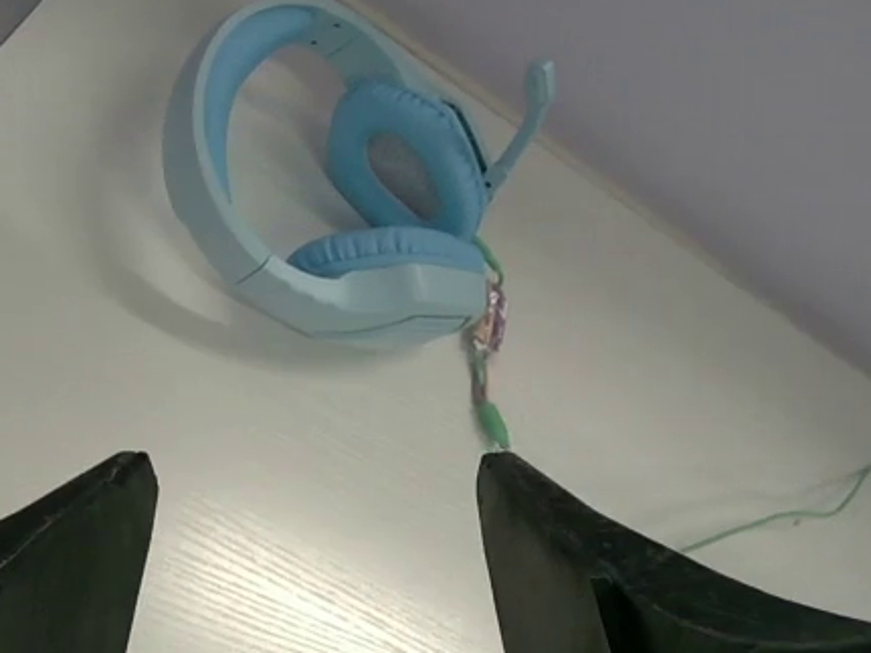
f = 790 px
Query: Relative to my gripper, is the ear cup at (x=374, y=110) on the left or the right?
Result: Right.
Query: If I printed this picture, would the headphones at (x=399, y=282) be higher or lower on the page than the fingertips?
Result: Higher.
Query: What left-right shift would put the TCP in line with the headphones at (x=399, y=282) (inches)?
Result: Right: 1.4 inches.
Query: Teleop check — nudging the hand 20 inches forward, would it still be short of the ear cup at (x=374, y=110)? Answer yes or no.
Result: No.
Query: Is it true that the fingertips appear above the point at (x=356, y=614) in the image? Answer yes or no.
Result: Yes.
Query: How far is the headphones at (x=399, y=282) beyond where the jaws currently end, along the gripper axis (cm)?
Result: 20.3 centimeters.
